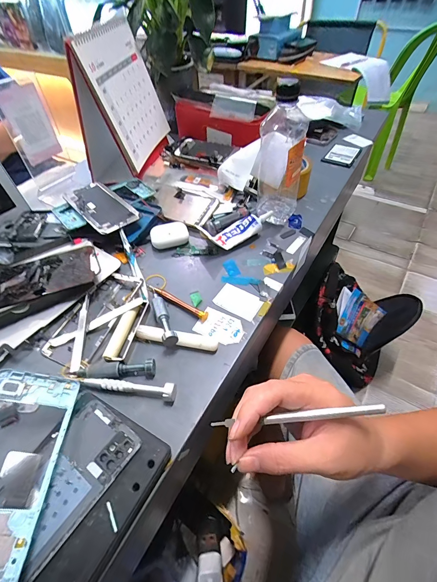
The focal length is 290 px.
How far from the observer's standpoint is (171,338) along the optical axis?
1.081ft

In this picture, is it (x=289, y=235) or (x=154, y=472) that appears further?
(x=289, y=235)

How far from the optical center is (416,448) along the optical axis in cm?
29.3

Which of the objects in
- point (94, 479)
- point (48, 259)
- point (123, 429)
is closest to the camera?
point (94, 479)

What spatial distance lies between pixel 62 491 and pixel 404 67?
6.312 feet

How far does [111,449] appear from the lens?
0.27 meters

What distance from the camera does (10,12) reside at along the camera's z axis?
5.555ft

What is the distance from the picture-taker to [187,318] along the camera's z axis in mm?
378

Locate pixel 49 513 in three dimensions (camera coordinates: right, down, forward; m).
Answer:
(-0.136, 0.179, 0.236)

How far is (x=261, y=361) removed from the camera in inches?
25.43

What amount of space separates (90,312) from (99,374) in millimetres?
98

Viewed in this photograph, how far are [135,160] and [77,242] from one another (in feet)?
0.73

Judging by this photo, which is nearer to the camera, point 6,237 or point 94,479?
point 94,479

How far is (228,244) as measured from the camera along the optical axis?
45.4 cm

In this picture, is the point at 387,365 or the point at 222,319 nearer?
the point at 222,319

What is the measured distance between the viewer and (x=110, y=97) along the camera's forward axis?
49.2 cm

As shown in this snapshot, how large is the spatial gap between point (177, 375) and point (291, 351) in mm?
368

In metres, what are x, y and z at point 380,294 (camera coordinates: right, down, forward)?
(0.734, 0.015, 1.328)

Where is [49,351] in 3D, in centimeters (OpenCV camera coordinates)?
(-20.2, 7.2, 35.0)

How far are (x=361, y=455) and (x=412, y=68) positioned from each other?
6.150 ft

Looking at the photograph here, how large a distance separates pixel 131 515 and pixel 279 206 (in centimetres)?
46.2

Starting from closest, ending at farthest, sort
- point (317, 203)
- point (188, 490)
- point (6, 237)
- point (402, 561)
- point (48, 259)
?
1. point (402, 561)
2. point (48, 259)
3. point (6, 237)
4. point (317, 203)
5. point (188, 490)

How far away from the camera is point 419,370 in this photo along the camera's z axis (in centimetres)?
106.0
